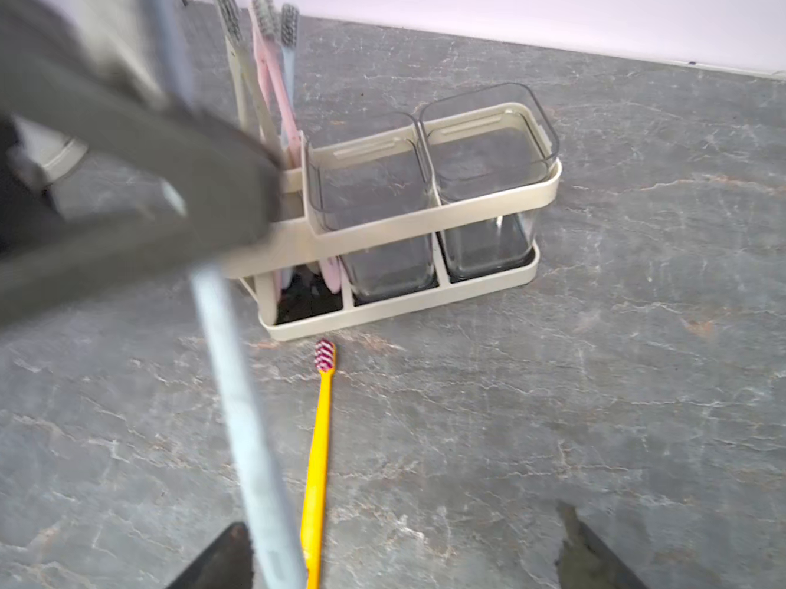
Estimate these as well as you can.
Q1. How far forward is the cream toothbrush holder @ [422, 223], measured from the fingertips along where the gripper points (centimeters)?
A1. About 18.6 centimeters.

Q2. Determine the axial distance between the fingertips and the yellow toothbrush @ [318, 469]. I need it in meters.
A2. The yellow toothbrush @ [318, 469]: 0.135 meters.

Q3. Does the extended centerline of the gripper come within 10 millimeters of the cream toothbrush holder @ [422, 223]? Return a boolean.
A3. False

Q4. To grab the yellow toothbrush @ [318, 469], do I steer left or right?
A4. Should be left.

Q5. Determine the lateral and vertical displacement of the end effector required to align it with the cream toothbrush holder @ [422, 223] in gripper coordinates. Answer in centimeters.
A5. You'd move 1.0 centimeters right and 2.9 centimeters up.

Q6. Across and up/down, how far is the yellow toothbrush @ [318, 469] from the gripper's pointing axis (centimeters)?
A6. Shift 5.8 centimeters left and 11.4 centimeters down.

